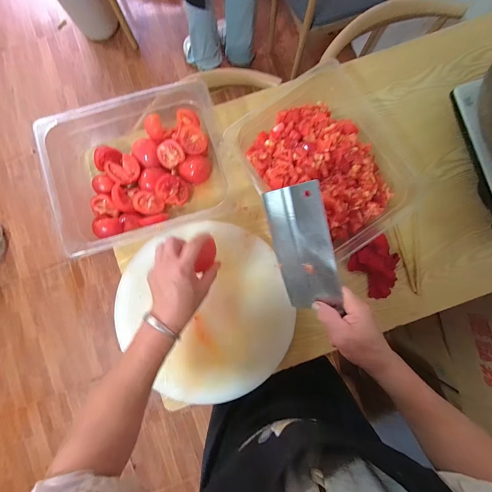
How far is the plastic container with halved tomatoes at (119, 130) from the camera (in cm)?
50.1
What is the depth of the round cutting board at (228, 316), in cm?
51.4
